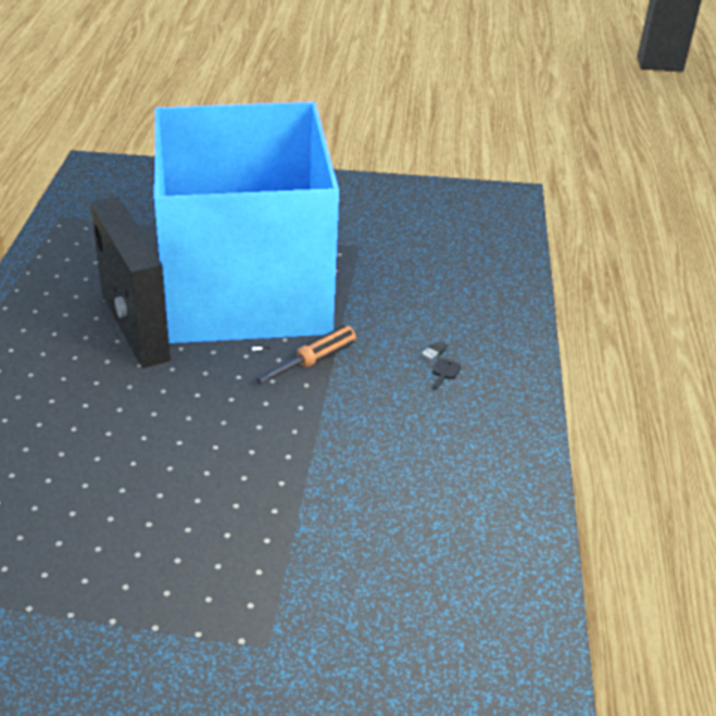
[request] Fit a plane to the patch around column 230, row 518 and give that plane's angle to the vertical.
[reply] Roughly 90°.
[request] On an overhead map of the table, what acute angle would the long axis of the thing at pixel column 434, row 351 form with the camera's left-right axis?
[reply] Roughly 50°.
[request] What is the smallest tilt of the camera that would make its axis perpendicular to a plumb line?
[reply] Roughly 39°.
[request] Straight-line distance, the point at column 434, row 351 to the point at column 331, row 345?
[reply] Roughly 4 in.
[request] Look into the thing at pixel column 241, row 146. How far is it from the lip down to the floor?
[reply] Roughly 7 in.
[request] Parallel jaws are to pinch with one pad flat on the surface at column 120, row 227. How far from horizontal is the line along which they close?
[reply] Roughly 90°.
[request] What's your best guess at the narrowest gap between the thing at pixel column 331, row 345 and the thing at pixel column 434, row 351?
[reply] Roughly 3 in.
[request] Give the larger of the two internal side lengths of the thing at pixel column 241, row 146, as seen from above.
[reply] Roughly 7 in.
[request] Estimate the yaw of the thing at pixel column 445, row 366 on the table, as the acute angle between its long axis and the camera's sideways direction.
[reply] Roughly 65°.
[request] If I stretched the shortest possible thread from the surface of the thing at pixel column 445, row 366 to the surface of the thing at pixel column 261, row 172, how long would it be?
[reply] Roughly 5 in.
